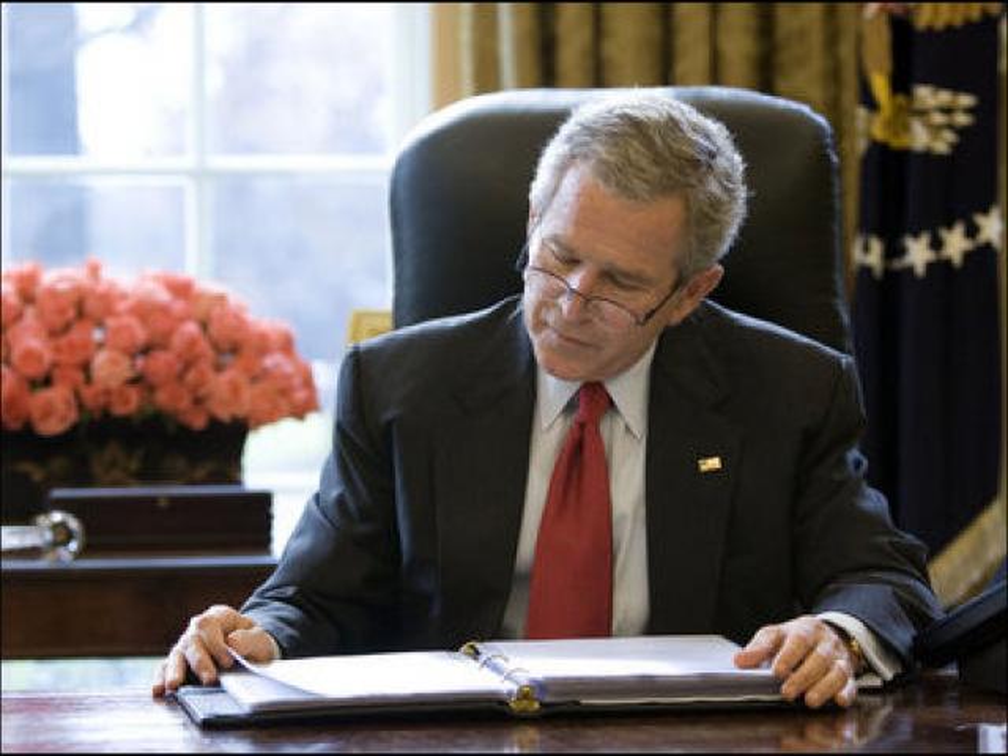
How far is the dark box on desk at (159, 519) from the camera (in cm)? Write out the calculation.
Edges: (48, 508), (272, 509)
Real size ≈ 34.4 cm
Size in pixels = sqrt((272 - 48)^2 + (509 - 508)^2) = 224 px
Focal length ≈ 3960 px
Distance = focal length * real size / size in pixels = 3960 * 34.4 / 224 = 608.1 cm
